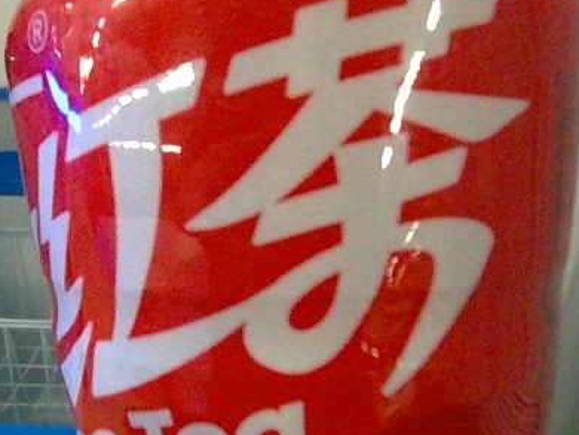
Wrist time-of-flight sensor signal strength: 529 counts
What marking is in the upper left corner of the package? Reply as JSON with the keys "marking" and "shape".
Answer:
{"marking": "registered trademark symbol, an R", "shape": "circle around the letter"}
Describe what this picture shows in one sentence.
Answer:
A close-up of a shiny red package with big white Chinese characters on it, with a white wire rack or basket partly visible behind it on the left.
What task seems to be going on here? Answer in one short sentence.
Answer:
The camera is very close to a red packaged item, perhaps to pick it up, though the exact task isn't clear.
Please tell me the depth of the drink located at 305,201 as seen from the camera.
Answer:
60 millimeters
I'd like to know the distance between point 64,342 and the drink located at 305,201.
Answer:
33 millimeters
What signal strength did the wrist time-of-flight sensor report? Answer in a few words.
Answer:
529 counts
